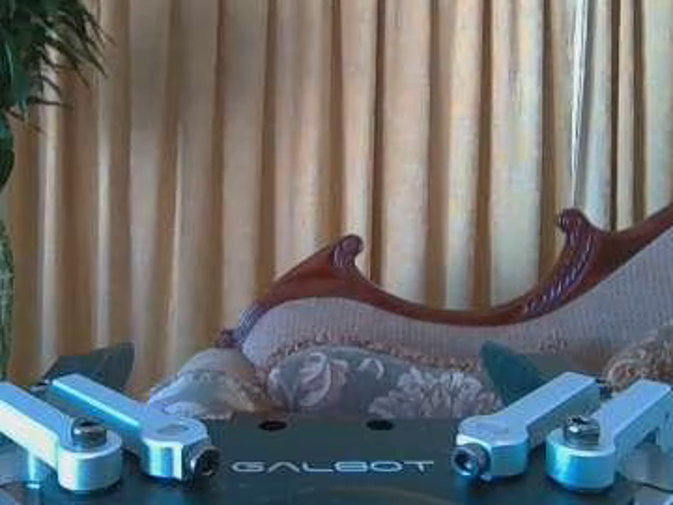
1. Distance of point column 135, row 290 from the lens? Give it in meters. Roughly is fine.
I'd say 2.50 m.
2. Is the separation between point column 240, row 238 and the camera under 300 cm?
Yes
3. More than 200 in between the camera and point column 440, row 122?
No
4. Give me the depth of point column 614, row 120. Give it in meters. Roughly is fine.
Point column 614, row 120 sits about 2.40 m away.
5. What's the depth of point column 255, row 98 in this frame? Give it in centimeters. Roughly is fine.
Maybe 242 cm.
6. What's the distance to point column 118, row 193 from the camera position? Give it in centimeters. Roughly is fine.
I'd estimate 245 cm.
